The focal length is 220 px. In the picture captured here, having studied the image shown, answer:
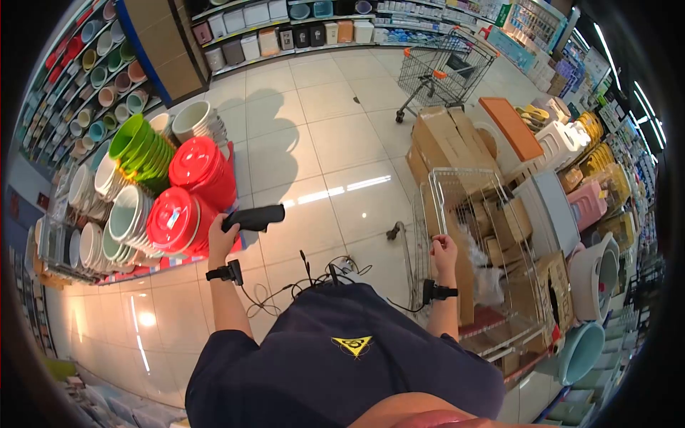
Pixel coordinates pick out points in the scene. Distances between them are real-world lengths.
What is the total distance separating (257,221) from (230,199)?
87.0cm

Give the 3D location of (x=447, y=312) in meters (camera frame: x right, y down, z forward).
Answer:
(0.277, 0.273, 0.456)

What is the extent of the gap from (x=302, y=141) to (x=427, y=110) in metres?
1.09

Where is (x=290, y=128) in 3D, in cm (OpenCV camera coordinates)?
(-44.4, -71.3, 193.4)

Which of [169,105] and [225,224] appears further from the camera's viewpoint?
[169,105]

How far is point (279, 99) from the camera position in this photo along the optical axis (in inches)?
81.98

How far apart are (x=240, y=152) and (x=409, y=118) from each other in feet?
5.33

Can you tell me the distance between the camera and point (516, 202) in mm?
1204

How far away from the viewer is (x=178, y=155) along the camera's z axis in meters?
0.99

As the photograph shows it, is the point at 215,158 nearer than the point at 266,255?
Yes

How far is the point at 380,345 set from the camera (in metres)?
0.25

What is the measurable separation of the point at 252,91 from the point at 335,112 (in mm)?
1101

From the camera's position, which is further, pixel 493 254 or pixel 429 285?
pixel 493 254

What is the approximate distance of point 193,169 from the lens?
3.356 ft

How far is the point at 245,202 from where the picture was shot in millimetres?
1579

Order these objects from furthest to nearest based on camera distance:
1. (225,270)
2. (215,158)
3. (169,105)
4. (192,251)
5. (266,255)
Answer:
1. (169,105)
2. (266,255)
3. (215,158)
4. (192,251)
5. (225,270)

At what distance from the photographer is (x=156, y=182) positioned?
96.6cm

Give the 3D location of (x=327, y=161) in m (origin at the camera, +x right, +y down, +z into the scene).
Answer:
(-0.096, -0.387, 1.957)

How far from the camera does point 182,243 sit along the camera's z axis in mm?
847

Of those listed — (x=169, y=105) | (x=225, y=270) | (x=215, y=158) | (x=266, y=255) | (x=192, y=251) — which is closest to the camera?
(x=225, y=270)

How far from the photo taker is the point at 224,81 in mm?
2309

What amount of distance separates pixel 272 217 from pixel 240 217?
9.7 cm

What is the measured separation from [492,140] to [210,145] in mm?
1868
